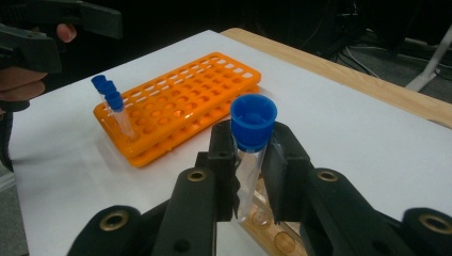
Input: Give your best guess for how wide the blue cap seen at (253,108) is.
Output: 0.012 m
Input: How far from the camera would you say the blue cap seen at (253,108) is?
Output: 0.073 m
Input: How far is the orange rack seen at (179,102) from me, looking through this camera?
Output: 0.339 m
